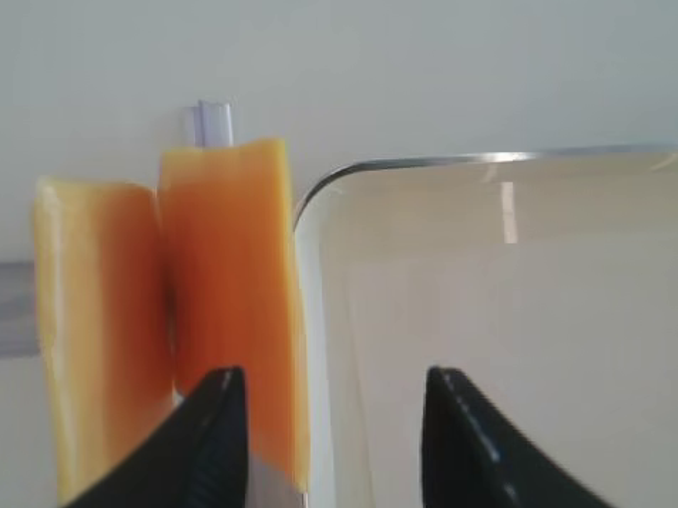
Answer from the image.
Operator: I need to know: is point (653, 372) over 18cm from the camera? True or false?
Robot: true
Operator: Work out how far the tray at pixel (559, 325) is from the camera's viewpoint.
Robot: 25.2cm
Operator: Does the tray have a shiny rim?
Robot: Yes, a shiny metallic rim.
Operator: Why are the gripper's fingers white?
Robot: The gripper's fingers are actually black, not white.
Operator: What depth does the camera see the spot at pixel (232, 282) at?
Robot: 18.1cm
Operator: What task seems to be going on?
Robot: The gripper seems to be handling orange, cheese-like slices next to a tray.
